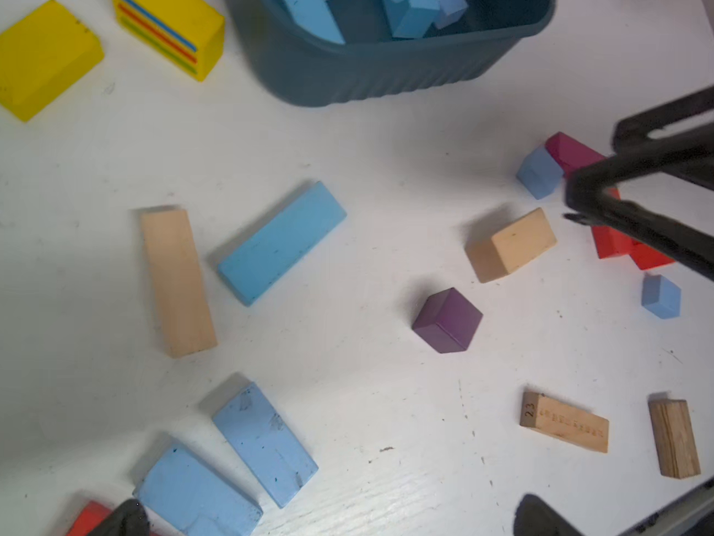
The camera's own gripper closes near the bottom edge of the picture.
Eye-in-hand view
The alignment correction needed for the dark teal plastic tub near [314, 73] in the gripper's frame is 1.0 cm left and 10.3 cm up.
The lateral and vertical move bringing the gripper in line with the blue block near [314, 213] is 1.1 cm left and 3.0 cm up.
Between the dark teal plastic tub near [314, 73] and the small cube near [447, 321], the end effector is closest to the small cube.
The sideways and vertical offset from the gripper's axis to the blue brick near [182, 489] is 7.5 cm left and 7.2 cm down.
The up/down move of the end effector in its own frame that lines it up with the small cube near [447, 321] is 2.9 cm down.
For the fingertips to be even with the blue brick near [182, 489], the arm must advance 6.5 cm.
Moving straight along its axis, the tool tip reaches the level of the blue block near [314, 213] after 17.4 cm.
